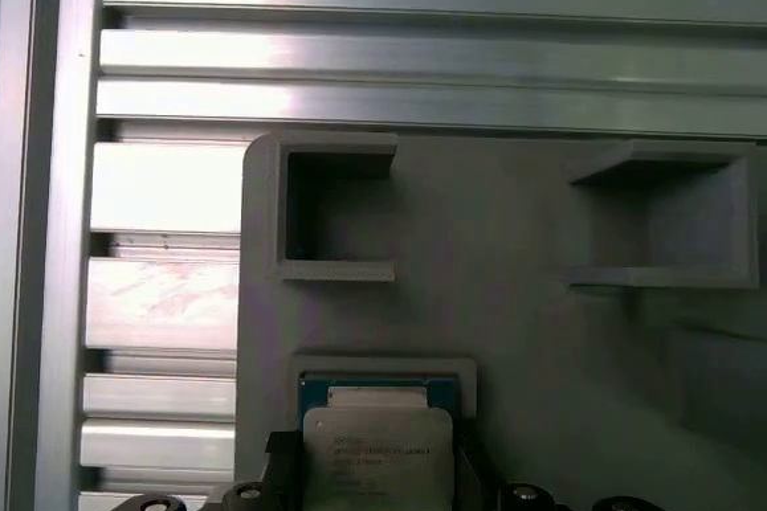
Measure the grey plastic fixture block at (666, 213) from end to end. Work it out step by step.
Actual size ≈ 4.7 cm
Edge pixels: (587, 212), (755, 216)
Apparent size = √((755 − 587)² + (216 − 212)²) = 168 px
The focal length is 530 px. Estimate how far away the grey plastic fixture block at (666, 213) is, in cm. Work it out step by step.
Depth = focal length × actual size / apparent size = 530 × 4.7 / 168 = 14.8 cm
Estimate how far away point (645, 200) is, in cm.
17.1
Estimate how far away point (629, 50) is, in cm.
18.3
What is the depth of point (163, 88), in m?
0.183
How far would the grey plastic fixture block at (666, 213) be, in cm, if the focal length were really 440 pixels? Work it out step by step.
Depth = focal length × actual size / apparent size = 440 × 4.7 / 168 = 12.3 cm
